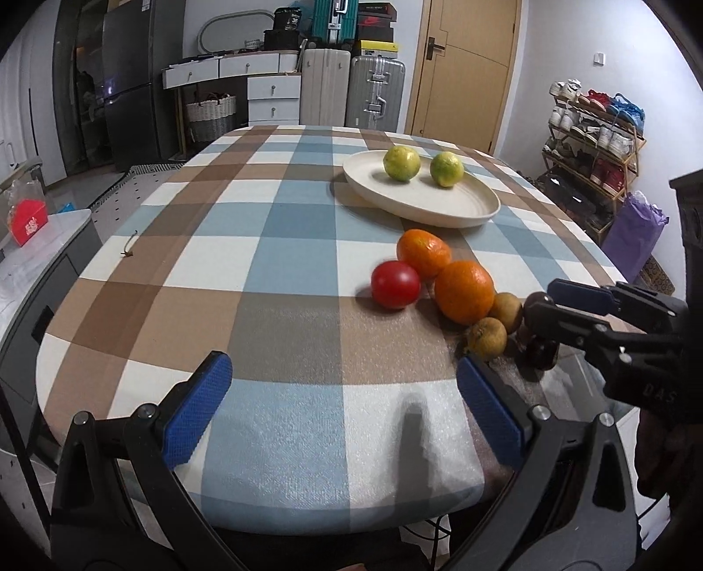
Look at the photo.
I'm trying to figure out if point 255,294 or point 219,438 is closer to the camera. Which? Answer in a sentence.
Measured from the camera, the closer of point 255,294 and point 219,438 is point 219,438.
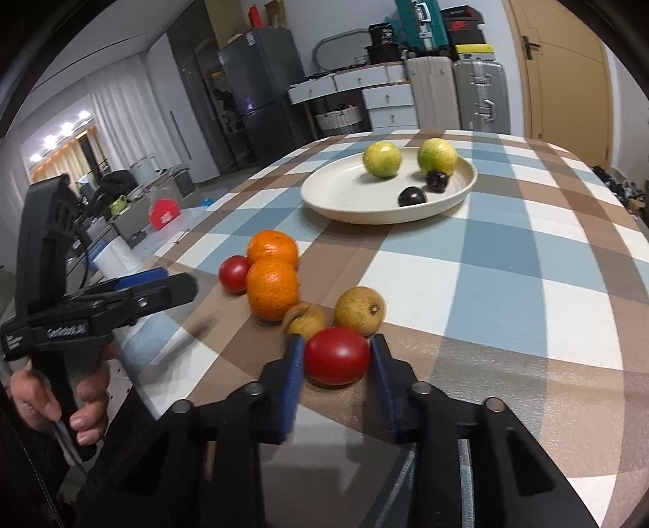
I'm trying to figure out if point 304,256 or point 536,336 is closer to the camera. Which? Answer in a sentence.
Measured from the camera, the closer of point 304,256 and point 536,336 is point 536,336.
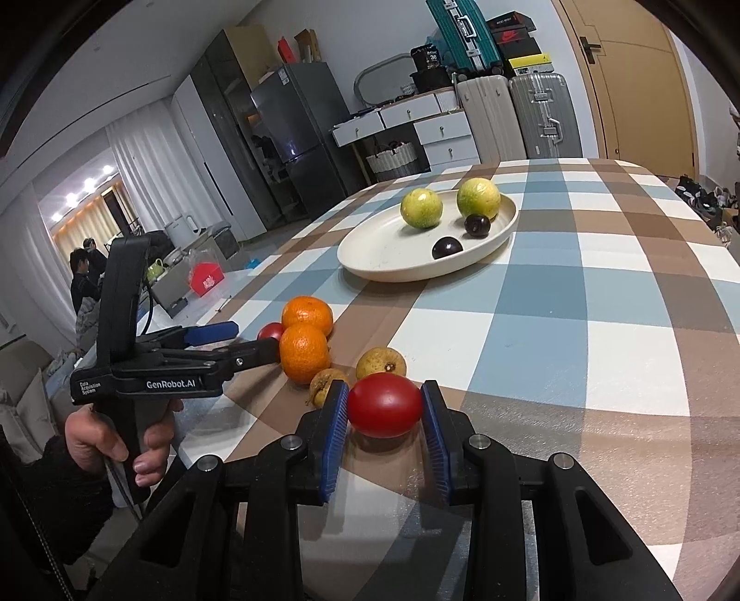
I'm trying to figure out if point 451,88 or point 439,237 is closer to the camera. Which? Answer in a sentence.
Measured from the camera, the closer of point 451,88 and point 439,237 is point 439,237.
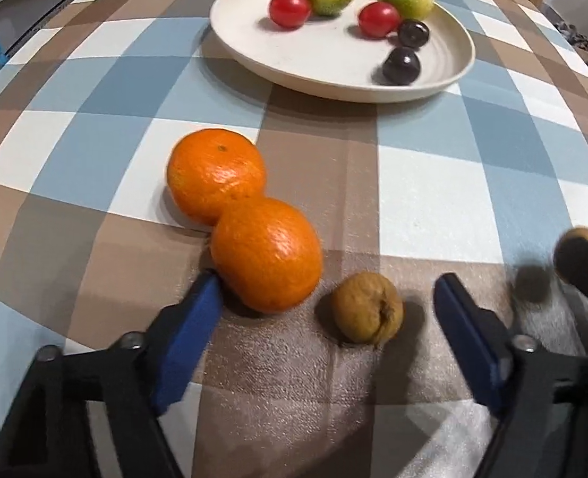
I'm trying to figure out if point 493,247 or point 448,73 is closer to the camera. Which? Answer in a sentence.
Measured from the camera, the closer of point 493,247 and point 448,73 is point 493,247.
